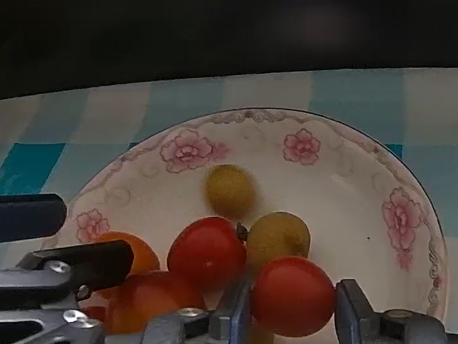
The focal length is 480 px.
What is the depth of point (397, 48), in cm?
26.4
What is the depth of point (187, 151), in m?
0.25
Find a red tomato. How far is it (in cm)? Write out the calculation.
Position in the image: (292, 297)
Endpoints: (292, 256), (292, 336)
Apparent size = 336 - 256 = 80 px
Physical size ≈ 2.4 cm
Distance = focal length × physical size / apparent size = 480 × 2.4 / 80 = 14.4 cm
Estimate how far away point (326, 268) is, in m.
0.21
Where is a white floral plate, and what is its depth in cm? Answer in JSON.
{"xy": [368, 212], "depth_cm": 21.1}
